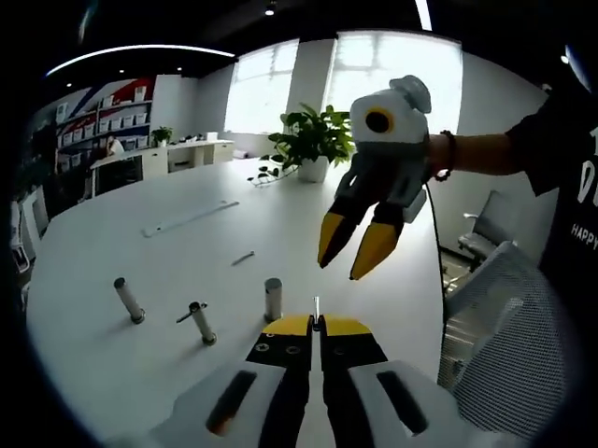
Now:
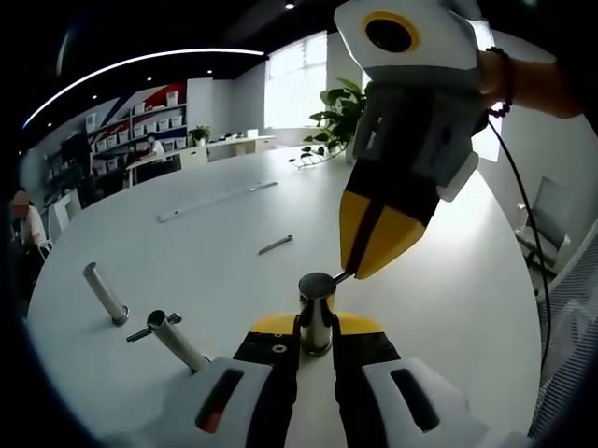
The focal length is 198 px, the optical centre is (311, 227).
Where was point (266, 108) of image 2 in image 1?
[228, 111]
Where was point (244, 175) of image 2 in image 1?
[210, 192]
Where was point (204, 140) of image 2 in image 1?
[165, 141]
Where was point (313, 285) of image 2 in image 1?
[271, 284]
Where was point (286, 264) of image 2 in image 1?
[251, 272]
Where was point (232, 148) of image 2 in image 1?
[191, 152]
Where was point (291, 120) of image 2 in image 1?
[249, 126]
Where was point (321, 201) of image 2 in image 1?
[275, 221]
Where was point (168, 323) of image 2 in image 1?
[201, 308]
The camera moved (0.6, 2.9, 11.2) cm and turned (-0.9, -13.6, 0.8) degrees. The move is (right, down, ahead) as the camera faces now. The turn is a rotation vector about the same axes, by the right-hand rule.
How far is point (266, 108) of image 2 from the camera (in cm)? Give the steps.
Match in image 1: (228, 111)
Lens distortion: too large to triangulate
Depth by eye ~ 368.5 cm
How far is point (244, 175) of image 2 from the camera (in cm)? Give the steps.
Match in image 1: (210, 192)
Lens distortion: too large to triangulate
Depth by eye ~ 57.7 cm
